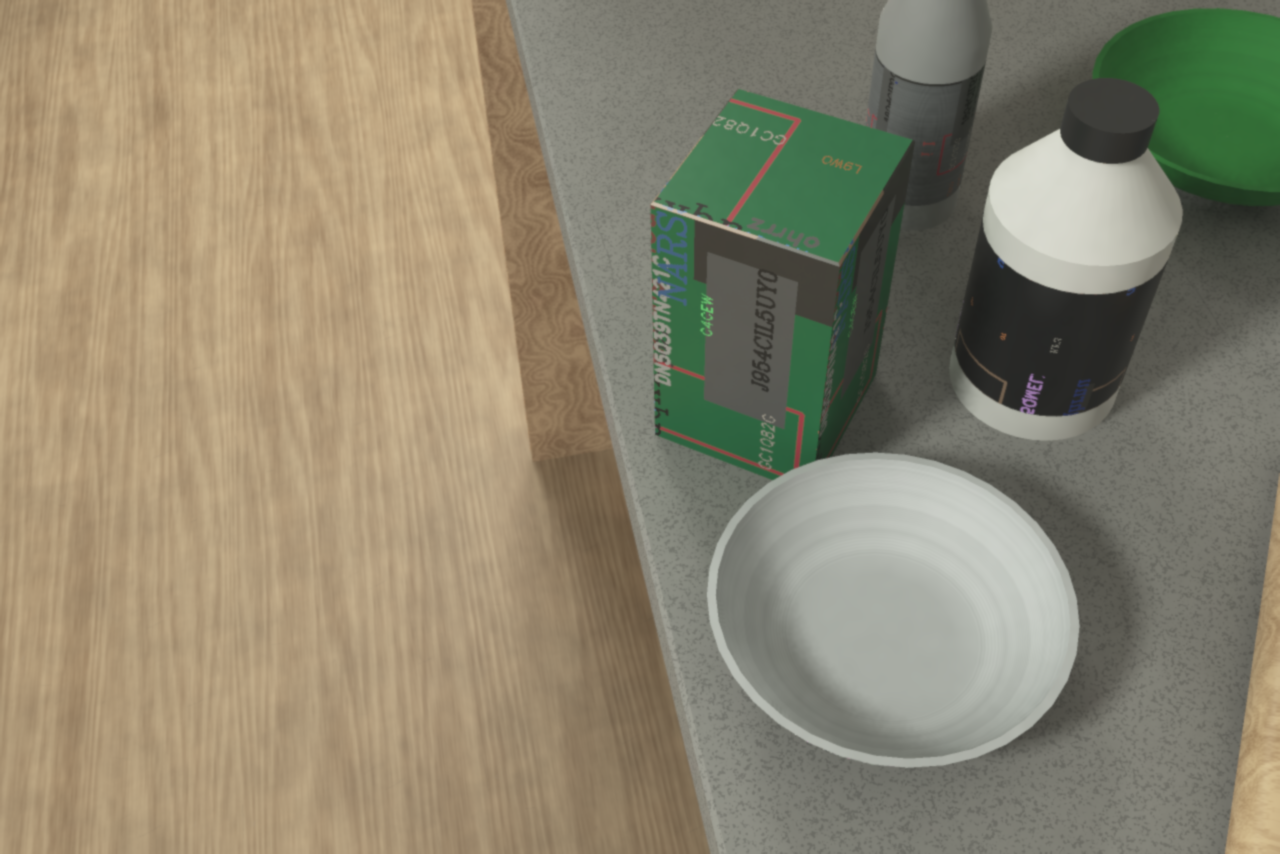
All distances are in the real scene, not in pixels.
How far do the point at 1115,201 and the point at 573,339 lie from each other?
2.910ft

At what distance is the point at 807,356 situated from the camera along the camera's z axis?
1.572ft

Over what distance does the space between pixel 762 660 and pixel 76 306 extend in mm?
1361

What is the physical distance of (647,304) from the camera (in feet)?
1.982

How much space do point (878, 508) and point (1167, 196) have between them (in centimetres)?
15.0

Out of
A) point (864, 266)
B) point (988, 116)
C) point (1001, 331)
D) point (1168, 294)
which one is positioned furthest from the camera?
point (988, 116)

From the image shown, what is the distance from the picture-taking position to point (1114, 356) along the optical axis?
1.703ft

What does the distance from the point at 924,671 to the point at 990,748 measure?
0.163 ft

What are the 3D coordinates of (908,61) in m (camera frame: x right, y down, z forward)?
(0.110, -0.149, 0.564)

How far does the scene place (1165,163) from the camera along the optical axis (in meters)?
0.605

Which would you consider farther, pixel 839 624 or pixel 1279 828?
pixel 839 624

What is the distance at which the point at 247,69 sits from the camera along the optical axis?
1909mm

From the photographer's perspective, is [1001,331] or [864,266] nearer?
[864,266]

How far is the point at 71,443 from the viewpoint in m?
1.490

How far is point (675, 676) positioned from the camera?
0.492 m

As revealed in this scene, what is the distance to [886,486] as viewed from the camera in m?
0.515

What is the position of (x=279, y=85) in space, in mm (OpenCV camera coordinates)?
(-492, -466, 1884)
